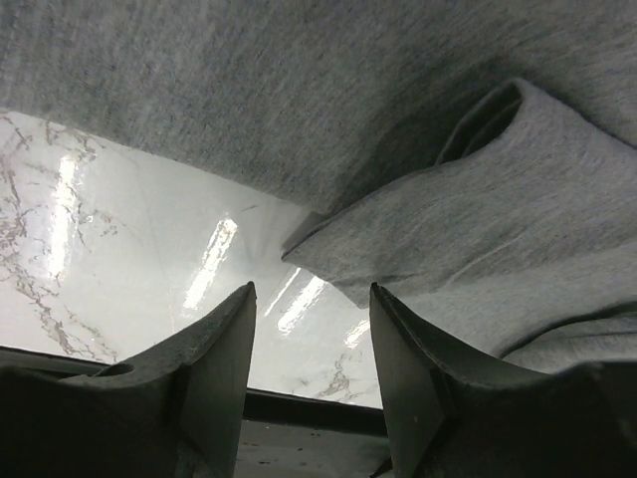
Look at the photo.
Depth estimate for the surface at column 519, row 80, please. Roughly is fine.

Roughly 9 cm.

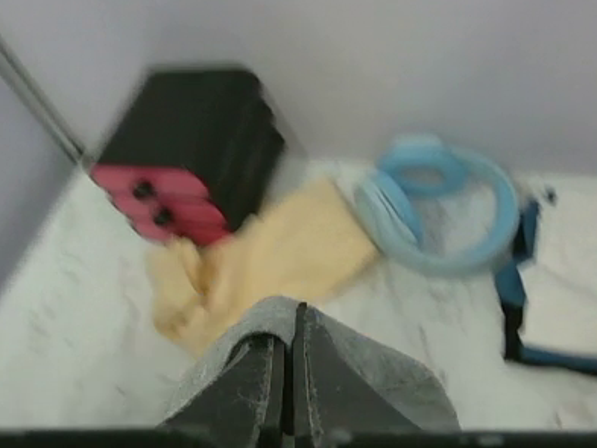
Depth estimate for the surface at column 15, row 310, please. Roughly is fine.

Roughly 91 cm.

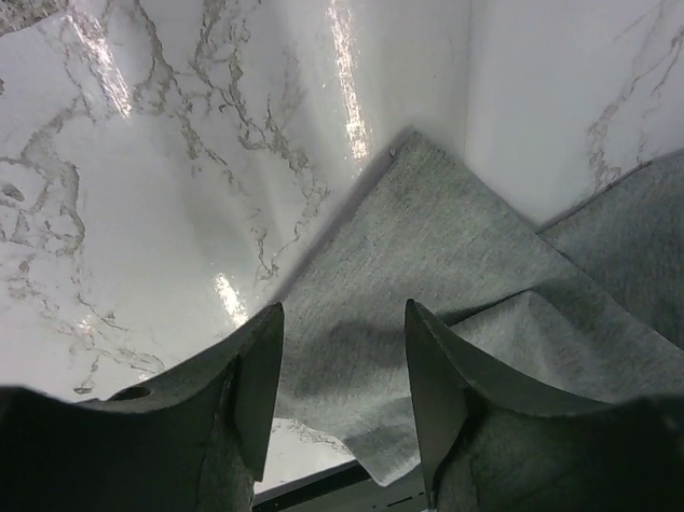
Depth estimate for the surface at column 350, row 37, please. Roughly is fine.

Roughly 12 cm.

